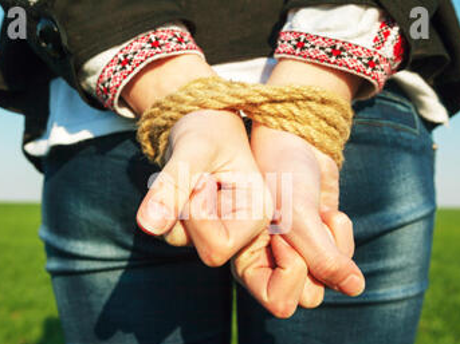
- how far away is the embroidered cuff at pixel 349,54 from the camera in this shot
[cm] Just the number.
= 40.0
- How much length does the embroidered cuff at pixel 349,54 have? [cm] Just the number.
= 9.0
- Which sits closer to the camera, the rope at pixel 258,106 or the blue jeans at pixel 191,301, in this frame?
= rope
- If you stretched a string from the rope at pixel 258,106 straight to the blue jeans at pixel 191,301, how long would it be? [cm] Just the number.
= 23.6
